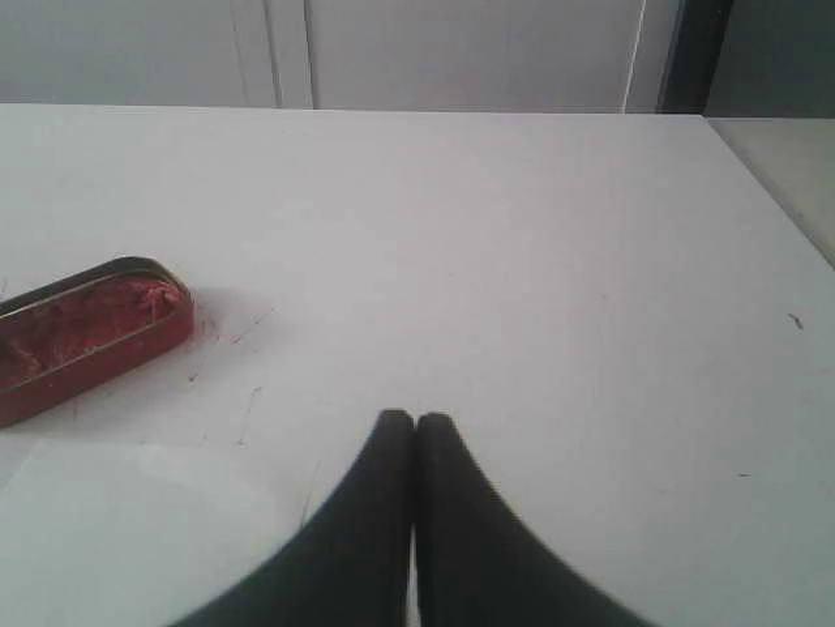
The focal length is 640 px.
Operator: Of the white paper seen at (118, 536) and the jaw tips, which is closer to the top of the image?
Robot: the jaw tips
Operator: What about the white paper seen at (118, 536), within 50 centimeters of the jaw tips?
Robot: yes
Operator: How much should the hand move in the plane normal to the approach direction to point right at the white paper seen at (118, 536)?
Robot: 12.9 centimeters left, then 12.5 centimeters down
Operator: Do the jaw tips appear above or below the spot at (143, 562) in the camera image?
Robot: above
